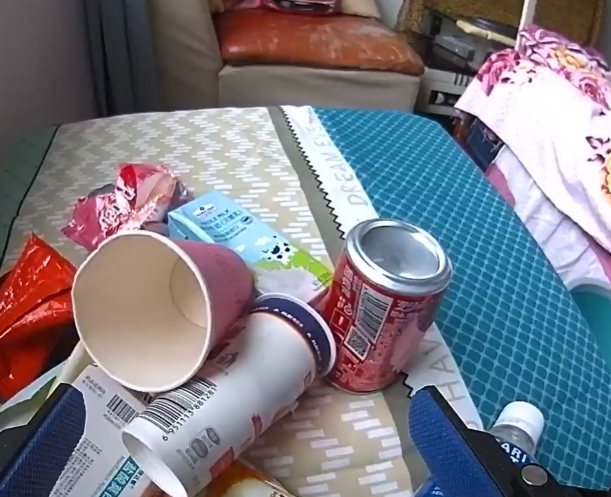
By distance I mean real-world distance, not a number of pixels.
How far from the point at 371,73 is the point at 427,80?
1.463 ft

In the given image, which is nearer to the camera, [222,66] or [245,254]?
[245,254]

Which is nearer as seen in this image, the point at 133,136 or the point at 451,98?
the point at 133,136

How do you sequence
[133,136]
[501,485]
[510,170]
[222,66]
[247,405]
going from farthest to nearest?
[222,66]
[510,170]
[133,136]
[247,405]
[501,485]

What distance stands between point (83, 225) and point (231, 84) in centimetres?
92.1

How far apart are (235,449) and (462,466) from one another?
0.11 m

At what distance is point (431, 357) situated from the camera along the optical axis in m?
0.26

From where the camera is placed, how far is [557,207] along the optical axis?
610 mm

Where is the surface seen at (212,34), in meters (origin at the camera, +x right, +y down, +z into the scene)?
(-0.237, -0.605, 0.985)

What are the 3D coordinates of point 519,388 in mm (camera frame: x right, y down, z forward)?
(159, 96, 248)

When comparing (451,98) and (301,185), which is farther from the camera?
(451,98)

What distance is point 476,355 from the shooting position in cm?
26.5

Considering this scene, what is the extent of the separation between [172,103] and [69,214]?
0.87 m

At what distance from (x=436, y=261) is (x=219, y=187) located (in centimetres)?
23.0

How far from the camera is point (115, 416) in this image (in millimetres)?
161

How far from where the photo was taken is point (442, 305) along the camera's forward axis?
0.29 meters

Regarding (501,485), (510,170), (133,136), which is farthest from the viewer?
(510,170)

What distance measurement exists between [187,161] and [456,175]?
0.30 meters

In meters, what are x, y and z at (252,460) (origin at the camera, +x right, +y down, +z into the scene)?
(-0.026, 0.114, 0.193)

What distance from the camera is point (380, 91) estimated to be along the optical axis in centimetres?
116.5

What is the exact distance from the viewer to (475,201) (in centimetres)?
40.7

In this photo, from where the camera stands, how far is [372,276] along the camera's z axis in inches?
7.02

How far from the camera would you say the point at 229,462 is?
15.4 cm
